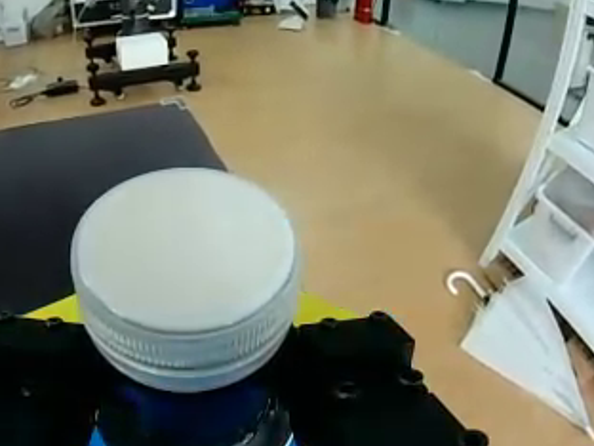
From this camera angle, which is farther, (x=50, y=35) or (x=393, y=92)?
(x=50, y=35)

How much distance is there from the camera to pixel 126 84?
6.757 ft

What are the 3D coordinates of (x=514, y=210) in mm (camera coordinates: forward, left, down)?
(1246, -755, -5)

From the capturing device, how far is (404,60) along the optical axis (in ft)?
10.032

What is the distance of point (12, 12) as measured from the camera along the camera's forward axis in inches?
108.23

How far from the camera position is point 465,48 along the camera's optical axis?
3.111 meters

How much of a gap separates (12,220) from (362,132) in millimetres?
1957

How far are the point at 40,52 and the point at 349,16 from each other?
3173mm

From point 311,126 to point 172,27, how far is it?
1929 mm

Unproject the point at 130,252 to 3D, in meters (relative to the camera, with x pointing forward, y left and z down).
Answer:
(0.068, 0.029, 0.006)

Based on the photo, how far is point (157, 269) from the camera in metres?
0.067

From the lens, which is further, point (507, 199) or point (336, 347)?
point (507, 199)

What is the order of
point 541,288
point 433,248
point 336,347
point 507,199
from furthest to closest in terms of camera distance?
point 507,199
point 433,248
point 541,288
point 336,347

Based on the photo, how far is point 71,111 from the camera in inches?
76.76

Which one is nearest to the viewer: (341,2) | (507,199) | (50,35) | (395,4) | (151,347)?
(151,347)

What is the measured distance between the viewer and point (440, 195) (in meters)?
1.784

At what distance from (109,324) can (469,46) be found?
12.187ft

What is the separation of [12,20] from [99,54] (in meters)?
1.555

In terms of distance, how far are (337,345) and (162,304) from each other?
0.041 meters

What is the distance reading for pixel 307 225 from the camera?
1.577 metres

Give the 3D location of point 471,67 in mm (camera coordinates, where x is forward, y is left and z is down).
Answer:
(3141, -1598, -1255)

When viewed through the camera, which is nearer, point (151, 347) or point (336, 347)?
point (151, 347)

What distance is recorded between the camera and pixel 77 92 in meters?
2.117
